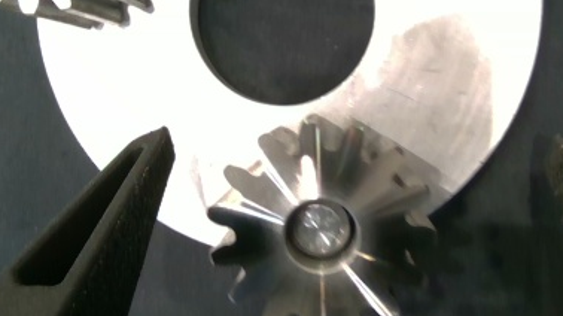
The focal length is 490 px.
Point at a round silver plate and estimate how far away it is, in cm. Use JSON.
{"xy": [434, 87], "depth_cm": 13.2}
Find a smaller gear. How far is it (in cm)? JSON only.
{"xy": [331, 240], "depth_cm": 10.6}
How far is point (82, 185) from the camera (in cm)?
14.6
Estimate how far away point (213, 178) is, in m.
0.137
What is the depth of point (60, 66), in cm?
13.5
